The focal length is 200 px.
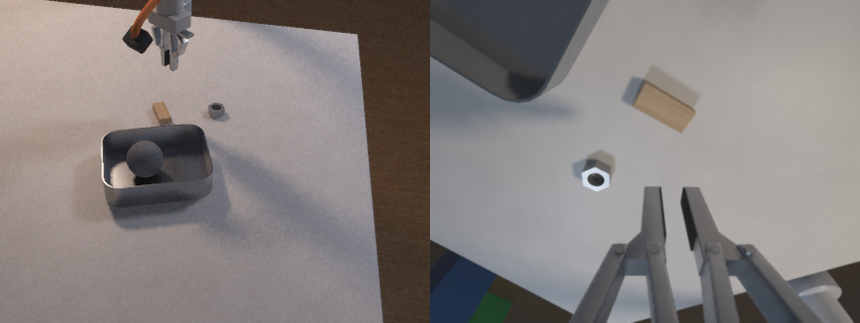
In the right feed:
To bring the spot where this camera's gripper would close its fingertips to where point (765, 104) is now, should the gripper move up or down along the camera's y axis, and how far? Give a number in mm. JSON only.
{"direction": "up", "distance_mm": 81}

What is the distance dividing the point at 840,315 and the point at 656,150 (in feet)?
1.512

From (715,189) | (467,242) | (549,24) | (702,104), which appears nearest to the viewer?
(549,24)

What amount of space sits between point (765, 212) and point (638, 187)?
0.196m

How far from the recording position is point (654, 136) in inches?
8.90

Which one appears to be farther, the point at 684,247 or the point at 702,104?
the point at 684,247

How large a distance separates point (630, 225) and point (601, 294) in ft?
0.797

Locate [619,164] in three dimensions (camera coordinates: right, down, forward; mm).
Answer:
(-32, 5, 247)

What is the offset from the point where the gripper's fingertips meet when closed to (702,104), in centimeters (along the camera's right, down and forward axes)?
(4.4, -8.1, 8.2)

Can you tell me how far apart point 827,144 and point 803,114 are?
5.9cm

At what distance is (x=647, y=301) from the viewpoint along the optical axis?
1.457ft

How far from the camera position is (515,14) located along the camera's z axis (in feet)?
0.533

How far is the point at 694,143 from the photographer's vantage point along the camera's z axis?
231mm

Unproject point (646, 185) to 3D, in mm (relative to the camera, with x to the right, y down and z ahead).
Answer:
(2, 32, 265)

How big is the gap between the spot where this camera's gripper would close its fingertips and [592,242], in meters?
0.258

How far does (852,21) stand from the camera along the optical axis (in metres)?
0.170

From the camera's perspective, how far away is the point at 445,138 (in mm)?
224

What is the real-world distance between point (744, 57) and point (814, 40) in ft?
0.200

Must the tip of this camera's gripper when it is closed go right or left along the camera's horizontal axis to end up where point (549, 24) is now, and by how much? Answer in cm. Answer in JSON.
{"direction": "left", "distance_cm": 9.7}

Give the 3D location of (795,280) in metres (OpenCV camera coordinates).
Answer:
(0.315, 0.248, 0.413)

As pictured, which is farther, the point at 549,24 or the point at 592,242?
the point at 592,242

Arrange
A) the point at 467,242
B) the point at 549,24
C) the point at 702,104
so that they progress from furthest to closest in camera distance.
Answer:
the point at 467,242 > the point at 702,104 > the point at 549,24

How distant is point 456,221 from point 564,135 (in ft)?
0.783

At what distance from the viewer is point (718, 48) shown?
180mm

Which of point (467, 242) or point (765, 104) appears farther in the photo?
point (467, 242)

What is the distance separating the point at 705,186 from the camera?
267 millimetres

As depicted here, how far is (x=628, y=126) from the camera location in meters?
0.219
